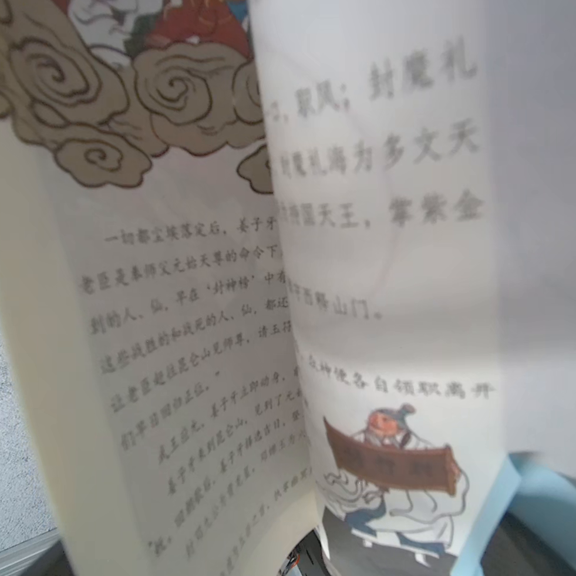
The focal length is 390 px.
Q: What is the separation between the fingertips and the light-blue sticky note @ x=487, y=518 (centimeters)? Number only.
A: 4.2
